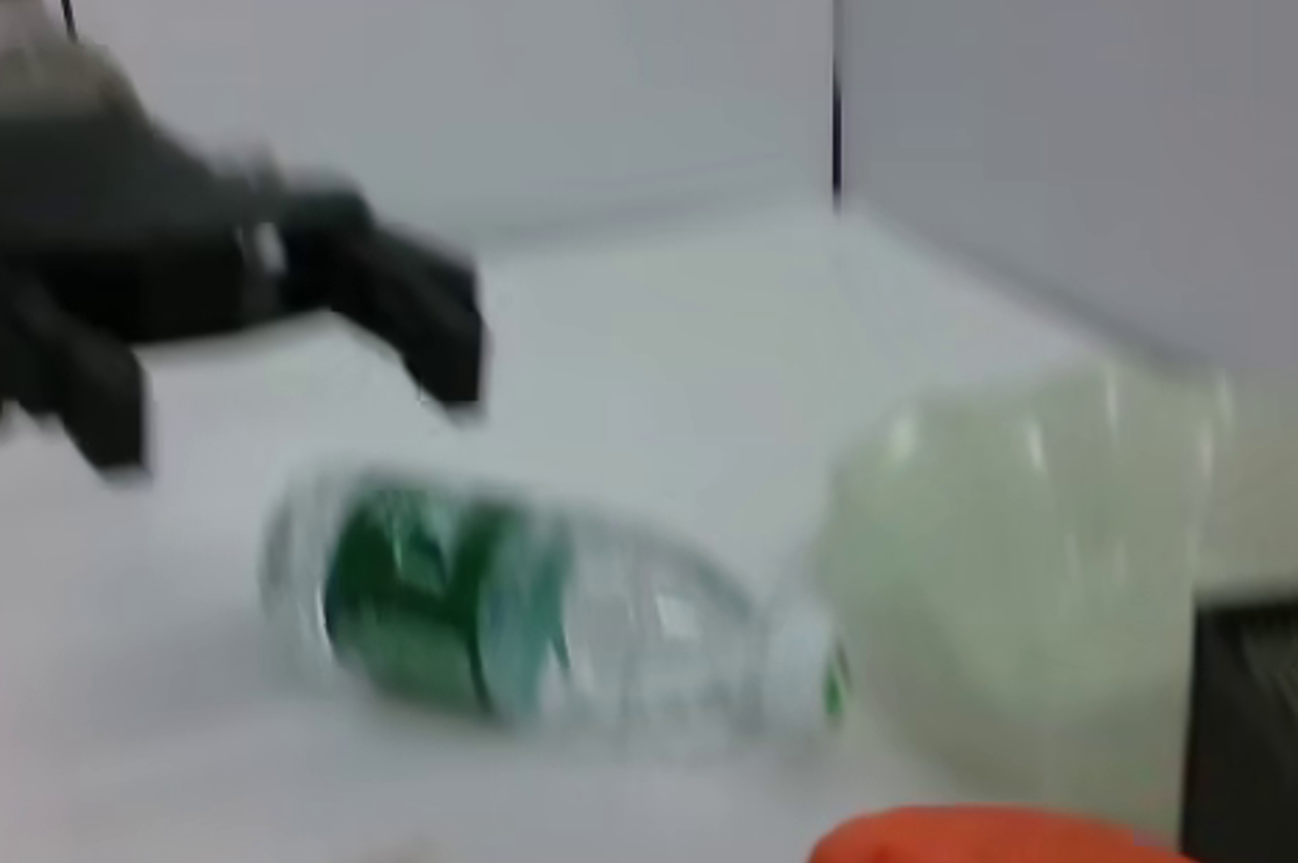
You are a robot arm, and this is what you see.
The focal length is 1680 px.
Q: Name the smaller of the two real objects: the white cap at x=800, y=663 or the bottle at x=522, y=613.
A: the white cap
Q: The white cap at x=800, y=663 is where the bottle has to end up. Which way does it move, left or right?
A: right
